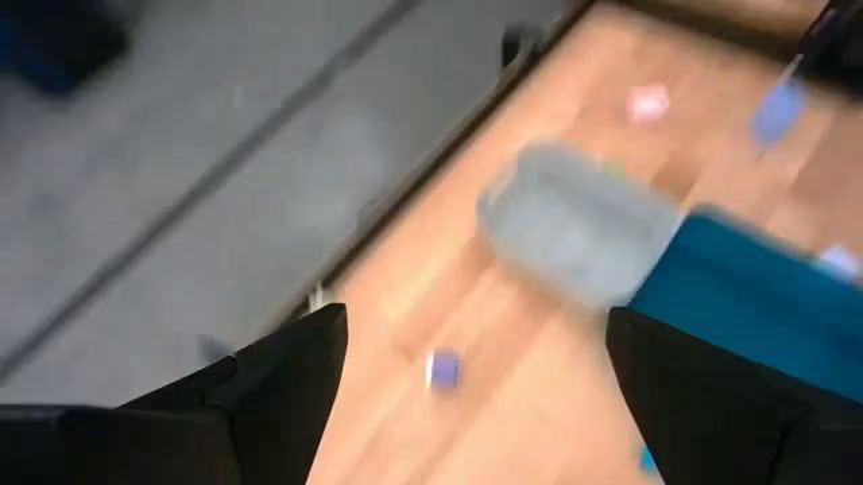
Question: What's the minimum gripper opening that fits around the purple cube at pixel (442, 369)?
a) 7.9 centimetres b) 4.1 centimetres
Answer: b

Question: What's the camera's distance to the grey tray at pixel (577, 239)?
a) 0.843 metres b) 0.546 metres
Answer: b

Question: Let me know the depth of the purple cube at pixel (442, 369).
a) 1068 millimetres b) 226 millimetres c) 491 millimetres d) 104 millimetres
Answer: c

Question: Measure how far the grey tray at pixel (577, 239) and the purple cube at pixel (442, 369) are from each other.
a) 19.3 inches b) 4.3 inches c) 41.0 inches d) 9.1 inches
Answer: d

